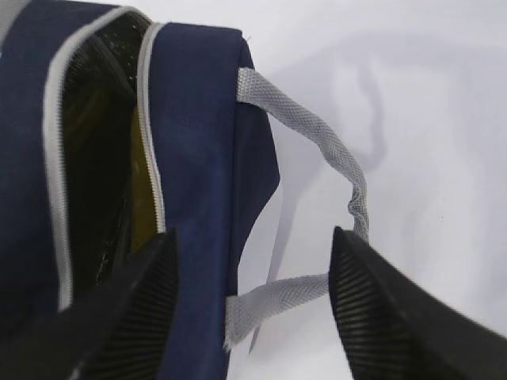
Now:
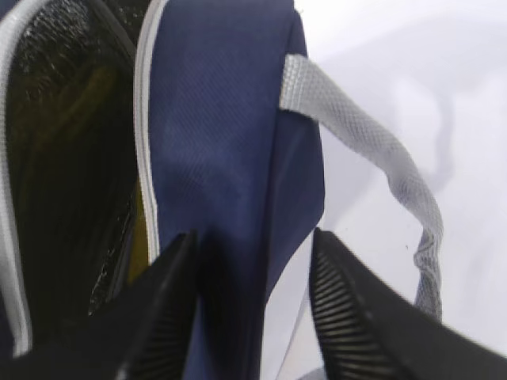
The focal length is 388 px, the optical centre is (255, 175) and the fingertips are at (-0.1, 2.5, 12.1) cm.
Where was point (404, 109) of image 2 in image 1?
[344, 105]
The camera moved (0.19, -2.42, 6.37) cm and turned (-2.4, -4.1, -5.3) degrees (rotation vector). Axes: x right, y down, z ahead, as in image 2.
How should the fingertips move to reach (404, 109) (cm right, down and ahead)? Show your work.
Same point in image 1: (344, 105)
Lens distortion: small
With the camera's turn undone = (344, 105) rotated by (2.4, 4.1, 5.3) degrees = (382, 97)
Parallax in x = 382 - 404 = -22 px
Pixels from centre = 382 - 255 = 127 px
Depth = (focal length × move right - pixels from centre × move ahead) / parallax = (388 × 0.19 - 127 × 6.37) / (-22) = (73.72 - 808.99) / (-22) = -735.27 / (-22) = 33.4 cm
Right of the camera ≈ 12.7 cm
Down from the camera ≈ -5.6 cm
Offset = (right, down, depth) - fingertips = (12.7, -5.6, 33.4) - (-0.1, 2.5, 12.1) = (12.8, -8.1, 21.3) cm
Between the fingers? no
